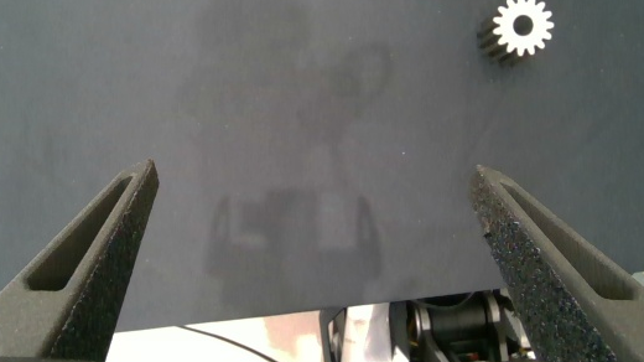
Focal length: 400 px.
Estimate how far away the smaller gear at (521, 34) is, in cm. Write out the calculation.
Real size ≈ 3.8 cm
Edges: (498, 11), (536, 48)
Apparent size = sqrt((536 - 498)^2 + (48 - 11)^2) = 53 px
Distance = focal length * real size / apparent size = 400 * 3.8 / 53 = 28.7 cm
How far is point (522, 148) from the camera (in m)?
0.313
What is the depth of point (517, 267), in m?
0.099
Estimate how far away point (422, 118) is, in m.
0.313
